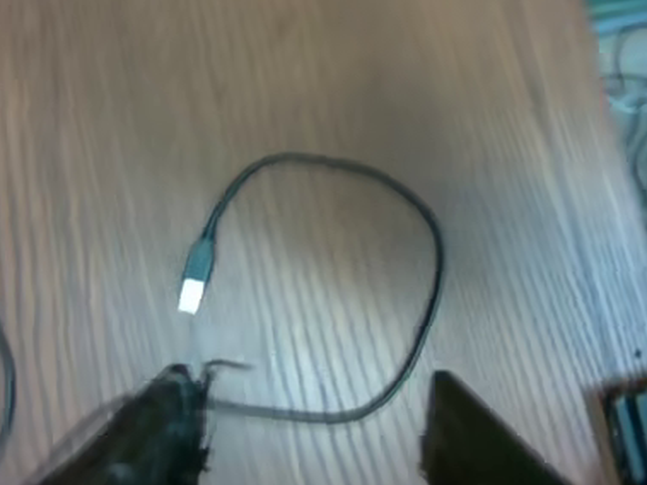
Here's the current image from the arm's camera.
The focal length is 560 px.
1. Teleop check — nudging the hand 10 centimetres forward, would it still be short of the small plug at x=202, y=253?
Yes.
2. Looking at the gripper, is the small plug at x=202, y=253 off to its left or its right?
Left.
